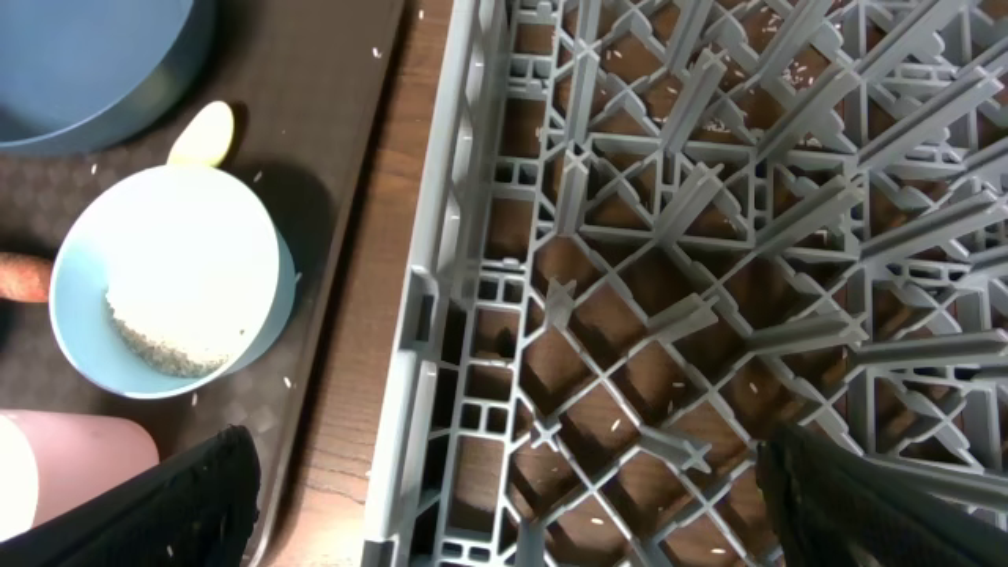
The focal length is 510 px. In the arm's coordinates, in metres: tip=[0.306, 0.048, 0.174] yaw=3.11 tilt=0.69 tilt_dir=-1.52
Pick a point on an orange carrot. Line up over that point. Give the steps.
Orange carrot: pixel (25, 273)
Spot straight below the gripper: (524, 434)
Offset right in the image ≈ -0.276 m
Offset up in the image ≈ 0.084 m
Image right, in the arm's axes = (cos(yaw), sin(yaw)) = (cos(3.11), sin(3.11)) = (-1.000, 0.032)
Image up, in the arm's axes = (-sin(yaw), cos(yaw)) = (-0.032, -1.000)
Move = offset right · image right + offset up · image up = -0.276 · (-1.000, 0.032) + 0.084 · (-0.032, -1.000) = (0.273, -0.093) m
Target = tip + move = (0.306, 0.048) + (0.273, -0.093) = (0.579, -0.045) m
Distance to move = √(0.273² + (-0.093)²) = 0.288 m
Lined up to begin with (within 0.02 m)? 0.288 ≥ 0.02, so no
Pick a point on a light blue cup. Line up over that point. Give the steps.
Light blue cup: pixel (180, 213)
Spot straight below the gripper: (524, 434)
Offset right in the image ≈ -0.188 m
Offset up in the image ≈ 0.116 m
Image right, in the arm's axes = (cos(yaw), sin(yaw)) = (cos(3.11), sin(3.11)) = (-1.000, 0.032)
Image up, in the arm's axes = (-sin(yaw), cos(yaw)) = (-0.032, -1.000)
Move = offset right · image right + offset up · image up = -0.188 · (-1.000, 0.032) + 0.116 · (-0.032, -1.000) = (0.184, -0.122) m
Target = tip + move = (0.306, 0.048) + (0.184, -0.122) = (0.490, -0.074) m
Distance to move = √(0.184² + (-0.122)²) = 0.221 m
Lined up to begin with (within 0.02 m)? 0.221 ≥ 0.02, so no
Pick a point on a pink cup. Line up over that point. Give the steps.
Pink cup: pixel (71, 455)
Spot straight below the gripper: (524, 434)
Offset right in the image ≈ -0.196 m
Offset up in the image ≈ -0.009 m
Image right, in the arm's axes = (cos(yaw), sin(yaw)) = (cos(3.11), sin(3.11)) = (-1.000, 0.032)
Image up, in the arm's axes = (-sin(yaw), cos(yaw)) = (-0.032, -1.000)
Move = offset right · image right + offset up · image up = -0.196 · (-1.000, 0.032) + (-0.009) · (-0.032, -1.000) = (0.196, 0.003) m
Target = tip + move = (0.306, 0.048) + (0.196, 0.003) = (0.502, 0.051) m
Distance to move = √(0.196² + 0.003²) = 0.196 m
Lined up to begin with (within 0.02 m)? 0.196 ≥ 0.02, so no
